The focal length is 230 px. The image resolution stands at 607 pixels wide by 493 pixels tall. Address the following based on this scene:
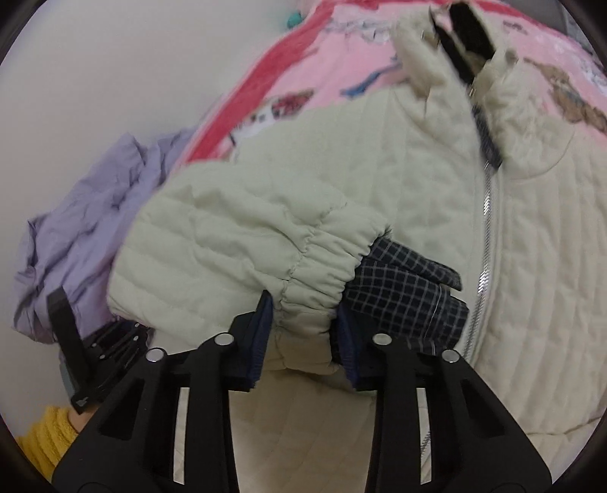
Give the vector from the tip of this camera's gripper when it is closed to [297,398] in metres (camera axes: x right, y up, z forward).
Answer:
(-0.005, -0.069, 0.001)

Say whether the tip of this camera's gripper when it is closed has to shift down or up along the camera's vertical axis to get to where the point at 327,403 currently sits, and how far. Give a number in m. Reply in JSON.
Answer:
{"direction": "down", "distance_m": 0.068}

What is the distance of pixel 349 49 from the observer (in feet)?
1.211

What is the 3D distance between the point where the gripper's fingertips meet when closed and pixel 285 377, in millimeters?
59

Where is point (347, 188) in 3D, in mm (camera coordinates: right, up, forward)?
(32, 38, 168)

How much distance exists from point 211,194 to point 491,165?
210 mm

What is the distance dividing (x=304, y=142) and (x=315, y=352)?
0.172m

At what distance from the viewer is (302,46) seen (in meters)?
0.478

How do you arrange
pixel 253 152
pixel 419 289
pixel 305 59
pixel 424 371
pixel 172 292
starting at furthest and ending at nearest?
pixel 305 59, pixel 253 152, pixel 172 292, pixel 419 289, pixel 424 371

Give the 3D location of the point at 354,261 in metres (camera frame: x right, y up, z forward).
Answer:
(0.025, -0.010, 0.112)

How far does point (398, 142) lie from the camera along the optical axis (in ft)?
0.534

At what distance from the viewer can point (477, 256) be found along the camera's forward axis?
0.126 meters

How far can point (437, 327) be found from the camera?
9.6 cm

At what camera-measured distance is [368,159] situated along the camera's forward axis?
0.170 metres

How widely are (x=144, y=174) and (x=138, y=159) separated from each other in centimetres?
7.7

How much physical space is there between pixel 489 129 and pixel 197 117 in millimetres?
794

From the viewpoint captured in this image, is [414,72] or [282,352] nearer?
[282,352]

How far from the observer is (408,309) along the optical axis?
10.1cm

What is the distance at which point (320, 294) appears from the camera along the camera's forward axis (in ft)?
0.358

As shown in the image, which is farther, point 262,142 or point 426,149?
point 262,142

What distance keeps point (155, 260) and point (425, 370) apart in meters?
0.157

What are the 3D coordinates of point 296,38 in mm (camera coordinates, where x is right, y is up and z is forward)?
(-21, 616, 518)

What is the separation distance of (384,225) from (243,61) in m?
0.978

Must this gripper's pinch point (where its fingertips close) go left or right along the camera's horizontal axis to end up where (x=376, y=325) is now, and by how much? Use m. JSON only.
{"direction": "right", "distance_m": 0.029}

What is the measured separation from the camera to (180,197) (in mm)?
137

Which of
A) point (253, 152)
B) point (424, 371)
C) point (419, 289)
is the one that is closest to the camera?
point (424, 371)
